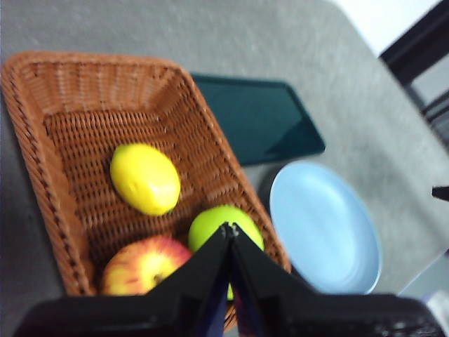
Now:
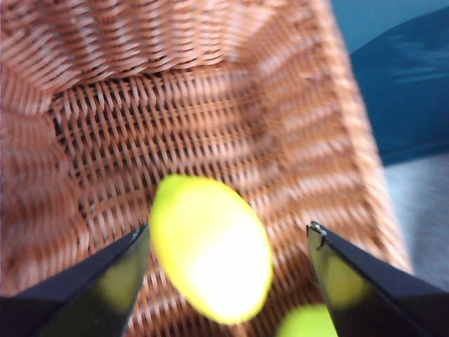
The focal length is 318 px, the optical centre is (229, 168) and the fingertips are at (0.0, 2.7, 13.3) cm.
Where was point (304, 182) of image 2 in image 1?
[194, 163]
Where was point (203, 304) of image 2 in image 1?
[147, 194]
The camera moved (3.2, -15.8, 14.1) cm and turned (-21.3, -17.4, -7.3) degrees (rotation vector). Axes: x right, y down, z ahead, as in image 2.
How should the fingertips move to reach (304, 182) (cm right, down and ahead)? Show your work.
Same point in image 1: (194, 163)
Lens distortion: small
Without the rotation = (194, 163) rotated by (21.3, 17.4, 7.3) degrees = (303, 38)
Parallax in y = 38 - 182 = -144 px
Pixels from centre = 38 - 168 = -130 px
Depth = (focal length * move down - pixels from centre * move ahead) / parallax = (318 * (-15.8) - (-130) * 14.1) / (-144) = (-5024.4 - (-1833)) / (-144) = -3191.4 / (-144) = 22.2 cm
Right of the camera = (x - centre x) * depth / focal length = (304 - 229) * 22.2 / 318 = 5.2 cm
Down from the camera = (y - centre y) * depth / focal length = (182 - 168) * 22.2 / 318 = 1.0 cm
From the fingertips = (right, down, depth) - fingertips = (5.2, 1.0, 22.2) - (0.0, 2.7, 13.3) = (5.2, -1.7, 8.9) cm
Between the fingers? no
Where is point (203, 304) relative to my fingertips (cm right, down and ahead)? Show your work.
Same point in image 1: (147, 194)
Lens distortion: small
Without the rotation = (147, 194) rotated by (21.3, 17.4, 7.3) degrees = (250, 69)
Parallax in y = 69 - 304 = -235 px
Pixels from centre = 69 - 168 = -99 px
Depth = (focal length * move down - pixels from centre * move ahead) / parallax = (318 * (-15.8) - (-99) * 14.1) / (-235) = (-5024.4 - (-1395.9)) / (-235) = -3628.5 / (-235) = 15.4 cm
Right of the camera = (x - centre x) * depth / focal length = (203 - 229) * 15.4 / 318 = -1.3 cm
Down from the camera = (y - centre y) * depth / focal length = (304 - 168) * 15.4 / 318 = 6.6 cm
From the fingertips = (right, down, depth) - fingertips = (-1.3, 6.6, 15.4) - (0.0, 2.7, 13.3) = (-1.3, 3.9, 2.1) cm
Between the fingers? no
